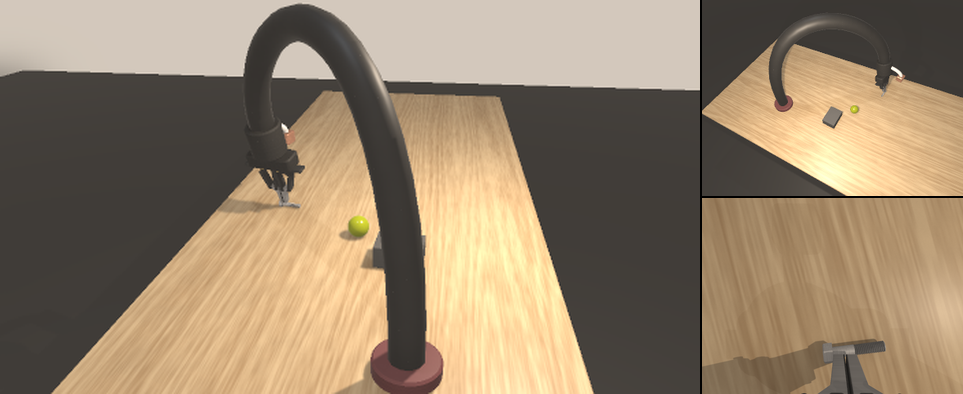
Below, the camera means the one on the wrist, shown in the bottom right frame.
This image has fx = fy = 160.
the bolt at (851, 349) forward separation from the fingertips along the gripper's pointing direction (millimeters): 7
